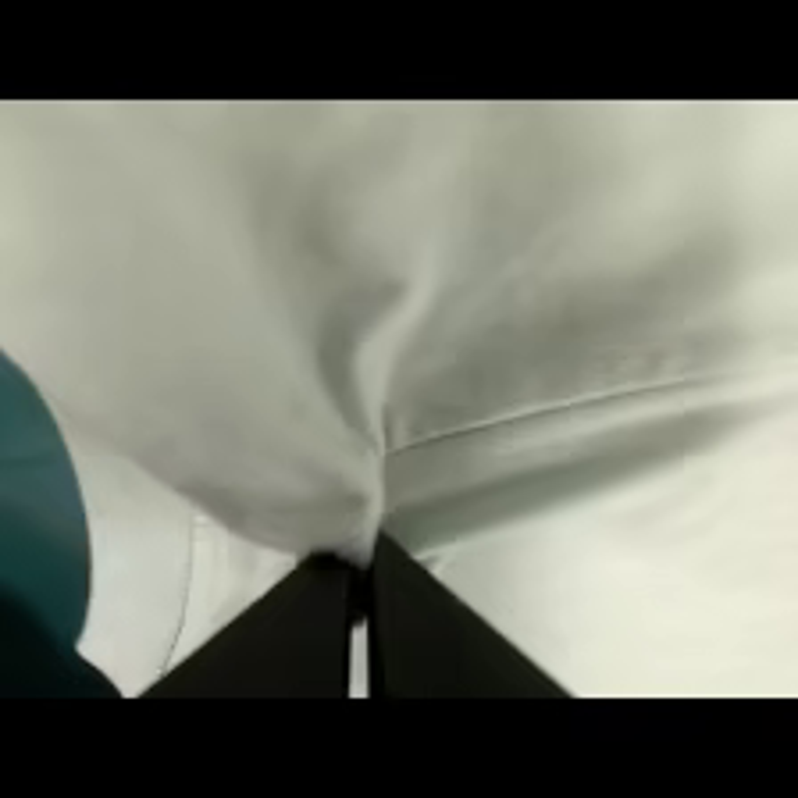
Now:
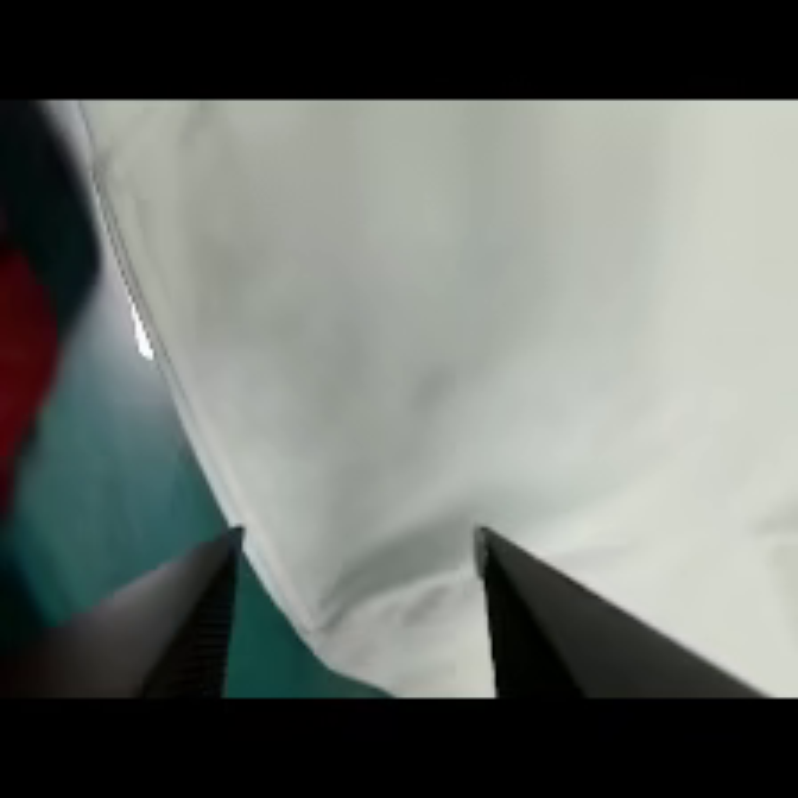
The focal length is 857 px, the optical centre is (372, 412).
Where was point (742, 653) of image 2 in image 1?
out of view
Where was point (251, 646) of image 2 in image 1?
out of view
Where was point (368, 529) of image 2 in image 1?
out of view
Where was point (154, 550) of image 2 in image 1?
out of view
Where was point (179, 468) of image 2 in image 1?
out of view
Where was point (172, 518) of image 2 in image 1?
out of view
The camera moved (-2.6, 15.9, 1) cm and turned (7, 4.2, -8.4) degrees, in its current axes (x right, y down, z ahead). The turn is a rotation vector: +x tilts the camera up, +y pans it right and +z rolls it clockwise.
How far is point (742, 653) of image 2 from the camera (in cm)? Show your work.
Match in image 1: out of view, so can't triangulate
Depth ~ 34.4 cm
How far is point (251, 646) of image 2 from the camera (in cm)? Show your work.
Match in image 1: out of view, so can't triangulate
Depth ~ 31.6 cm
